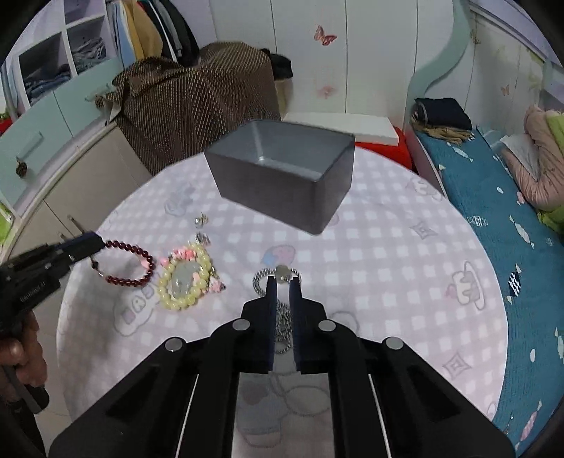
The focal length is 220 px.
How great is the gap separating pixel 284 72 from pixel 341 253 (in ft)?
3.621

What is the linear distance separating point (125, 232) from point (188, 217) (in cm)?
11.2

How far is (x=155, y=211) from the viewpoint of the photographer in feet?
0.904

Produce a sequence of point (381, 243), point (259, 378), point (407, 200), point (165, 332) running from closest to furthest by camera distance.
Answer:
point (259, 378), point (165, 332), point (381, 243), point (407, 200)

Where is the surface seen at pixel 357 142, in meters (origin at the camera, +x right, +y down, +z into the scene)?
(0.380, -0.435, 0.986)

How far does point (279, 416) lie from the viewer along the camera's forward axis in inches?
4.49

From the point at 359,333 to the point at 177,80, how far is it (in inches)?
28.96

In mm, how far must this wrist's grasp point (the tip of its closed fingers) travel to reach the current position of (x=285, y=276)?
62

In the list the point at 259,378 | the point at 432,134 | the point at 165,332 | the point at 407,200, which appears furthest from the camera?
the point at 432,134

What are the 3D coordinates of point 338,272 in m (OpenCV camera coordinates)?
(0.050, 0.038, 0.187)

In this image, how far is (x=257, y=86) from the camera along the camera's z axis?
2.361ft

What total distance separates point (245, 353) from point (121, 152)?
3.141ft

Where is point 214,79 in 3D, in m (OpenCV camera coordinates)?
(-0.206, -0.460, 0.528)

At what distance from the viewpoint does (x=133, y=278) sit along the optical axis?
0.678 ft

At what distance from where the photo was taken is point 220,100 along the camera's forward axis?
567 millimetres

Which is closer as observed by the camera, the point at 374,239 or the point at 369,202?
the point at 374,239

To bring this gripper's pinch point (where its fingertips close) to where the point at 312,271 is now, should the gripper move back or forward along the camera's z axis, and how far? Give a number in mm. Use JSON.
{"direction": "forward", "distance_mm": 62}

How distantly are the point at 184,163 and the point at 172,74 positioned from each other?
42.9 cm

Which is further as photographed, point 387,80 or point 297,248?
point 387,80

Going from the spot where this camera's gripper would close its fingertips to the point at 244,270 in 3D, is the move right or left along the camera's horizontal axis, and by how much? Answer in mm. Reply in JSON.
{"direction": "left", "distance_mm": 36}

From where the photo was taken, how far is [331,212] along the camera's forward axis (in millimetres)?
219

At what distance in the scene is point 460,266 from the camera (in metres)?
0.164

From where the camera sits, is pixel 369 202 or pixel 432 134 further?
pixel 432 134

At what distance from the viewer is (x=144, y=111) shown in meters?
0.597

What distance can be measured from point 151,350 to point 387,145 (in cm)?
116.3

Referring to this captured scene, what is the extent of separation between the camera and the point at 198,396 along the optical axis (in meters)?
0.040

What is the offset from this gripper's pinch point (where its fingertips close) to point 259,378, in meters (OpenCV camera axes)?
(-0.018, 0.076, 0.006)
